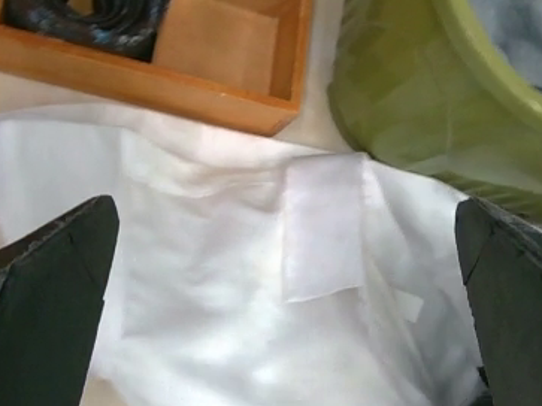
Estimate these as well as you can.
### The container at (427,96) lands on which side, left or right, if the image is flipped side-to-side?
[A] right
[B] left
[B] left

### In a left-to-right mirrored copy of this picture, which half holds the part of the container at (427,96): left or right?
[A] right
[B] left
[B] left

